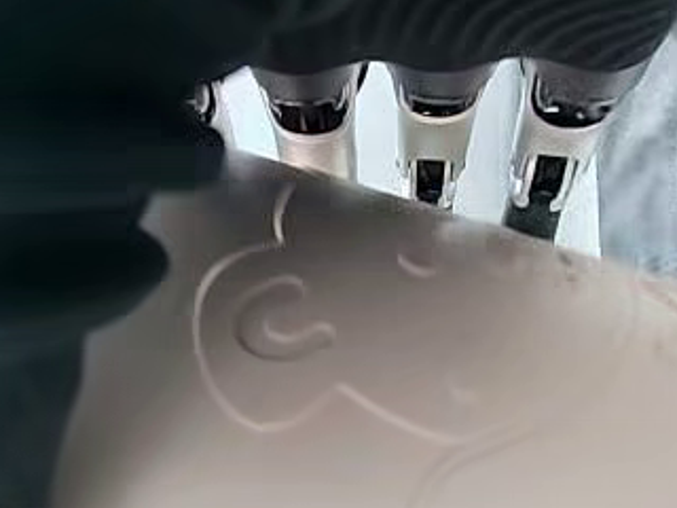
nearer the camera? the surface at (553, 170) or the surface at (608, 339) surface at (608, 339)
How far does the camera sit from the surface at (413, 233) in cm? 8.8
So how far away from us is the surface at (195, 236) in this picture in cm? 8.3
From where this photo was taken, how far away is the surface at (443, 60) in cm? 8.1
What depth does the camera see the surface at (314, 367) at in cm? 7.8
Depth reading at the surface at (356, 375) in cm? 7.8
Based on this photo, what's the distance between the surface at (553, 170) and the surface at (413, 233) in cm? 6.1
